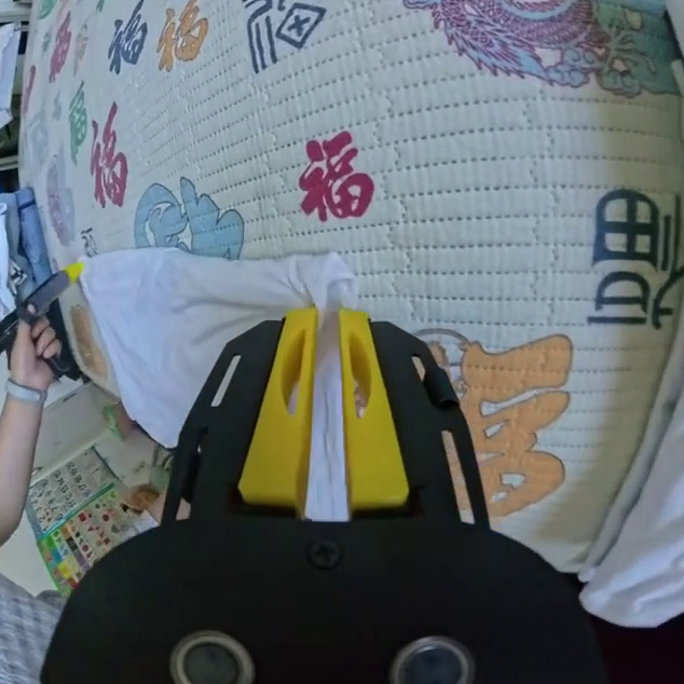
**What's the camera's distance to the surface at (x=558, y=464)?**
15.2 centimeters

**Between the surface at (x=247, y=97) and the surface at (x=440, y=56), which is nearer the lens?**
the surface at (x=440, y=56)

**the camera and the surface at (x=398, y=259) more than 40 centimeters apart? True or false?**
false

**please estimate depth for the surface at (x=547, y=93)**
8.0 centimeters

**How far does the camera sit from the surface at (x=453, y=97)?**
9.7 centimeters

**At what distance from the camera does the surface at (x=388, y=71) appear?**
10.1 centimeters

